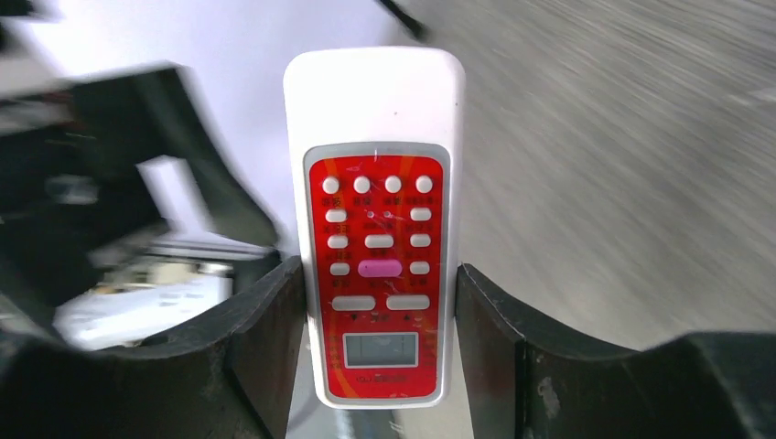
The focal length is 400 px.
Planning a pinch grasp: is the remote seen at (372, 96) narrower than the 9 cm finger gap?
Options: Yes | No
Yes
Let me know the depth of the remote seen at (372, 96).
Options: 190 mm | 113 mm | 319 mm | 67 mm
113 mm
